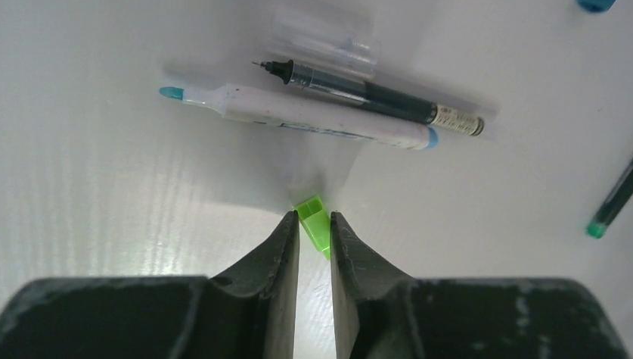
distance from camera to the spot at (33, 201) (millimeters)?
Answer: Approximately 118 mm.
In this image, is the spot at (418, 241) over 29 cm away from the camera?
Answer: No.
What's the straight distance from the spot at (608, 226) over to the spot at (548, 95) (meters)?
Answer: Approximately 0.161 m.
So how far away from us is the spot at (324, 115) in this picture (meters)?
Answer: Approximately 0.123 m.
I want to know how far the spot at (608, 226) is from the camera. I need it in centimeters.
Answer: Approximately 25.0 cm.
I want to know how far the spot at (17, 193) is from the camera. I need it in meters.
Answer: Approximately 0.115 m.
